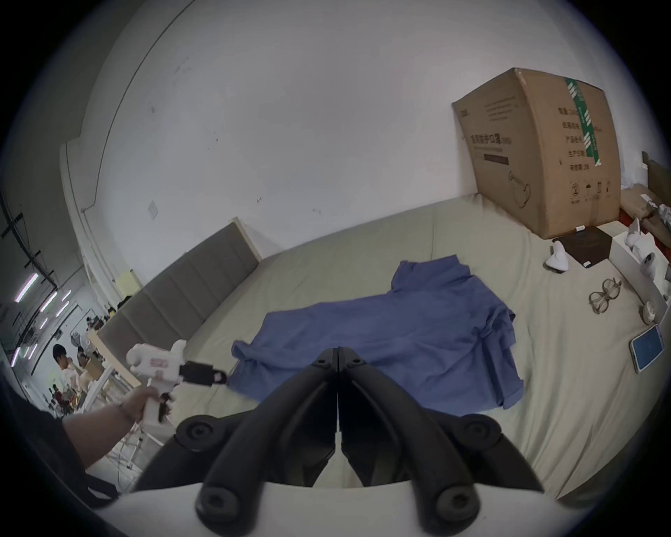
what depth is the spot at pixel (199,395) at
0.418 meters.
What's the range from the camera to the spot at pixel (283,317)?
0.615 meters.
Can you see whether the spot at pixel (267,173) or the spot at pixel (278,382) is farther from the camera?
The spot at pixel (267,173).
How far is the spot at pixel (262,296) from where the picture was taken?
0.832 meters.
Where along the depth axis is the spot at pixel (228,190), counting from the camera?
1.200 meters.
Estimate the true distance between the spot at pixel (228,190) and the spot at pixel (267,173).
0.353 meters.
